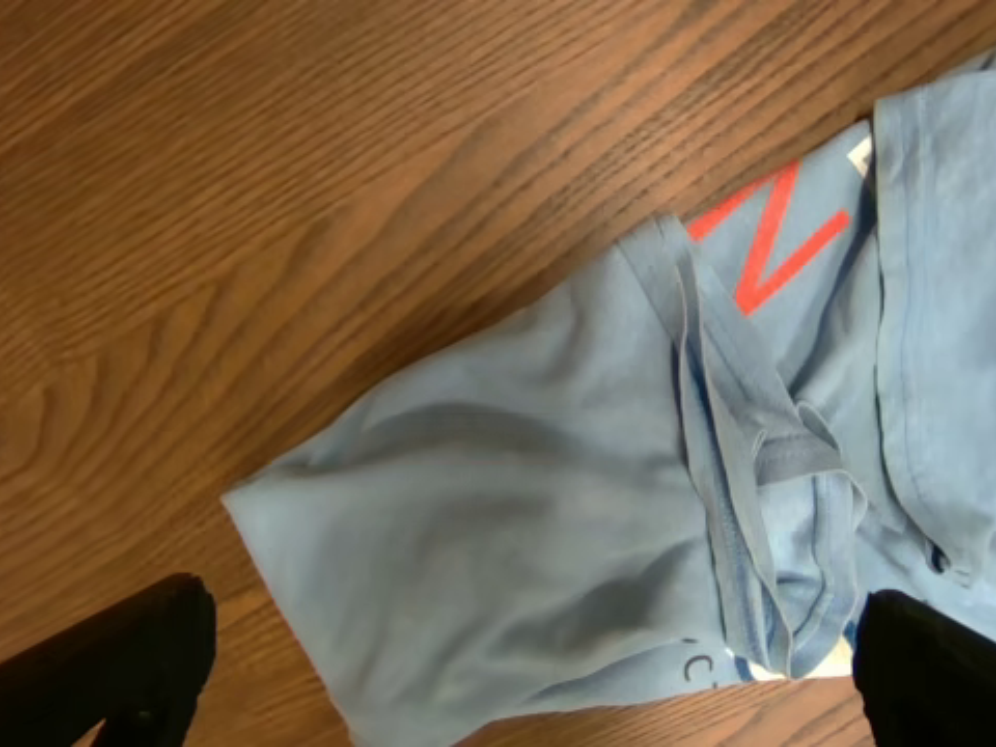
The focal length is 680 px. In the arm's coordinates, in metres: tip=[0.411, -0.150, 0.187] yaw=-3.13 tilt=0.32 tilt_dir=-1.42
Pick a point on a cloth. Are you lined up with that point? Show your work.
Cloth: at (756, 434)
Where the gripper would land: (556, 397)
Error right in the picture ≈ 0.079 m
Error up in the picture ≈ -0.013 m
Picture right, in the arm's axes = (cos(yaw), sin(yaw)) = (cos(-3.13), sin(-3.13)) = (-1.000, -0.012)
Picture up, in the arm's axes = (-sin(yaw), cos(yaw)) = (0.012, -1.000)
Move = error right × picture right + error up × picture up = 0.079 × (-1.000, -0.012) + (-0.013) × (0.012, -1.000) = (-0.079, 0.012) m
Target = tip + move = (0.411, -0.150) + (-0.079, 0.012) = (0.332, -0.138) m
Length of the move = √((-0.079)² + 0.012²) = 0.080 m
Lined up (within 0.02 m)? 0.080 ≥ 0.02, so no
